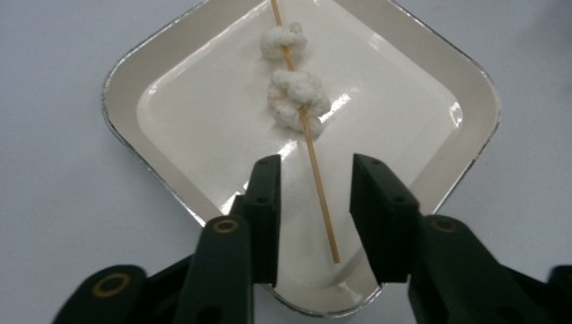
Please verify whether the lens is less than 20 cm from pixel column 448, row 65. Reply YES or NO.
YES.
How far is pixel column 42, row 267 from where the picture was taken?
12.1 cm.
distance from camera to pixel column 564, row 169?
15.7 cm.
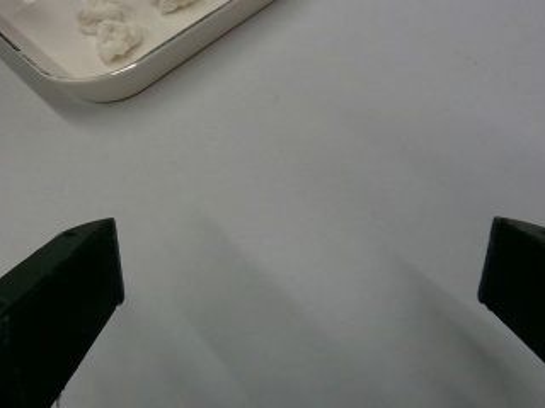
Please verify whether the lens is less than 20 cm from pixel column 382, row 310. Reply YES or NO.
YES.
How far is pixel column 533, row 203 from where the picture was taken?
12.8 cm.
distance from camera to pixel column 234, row 189?
13.6 cm.
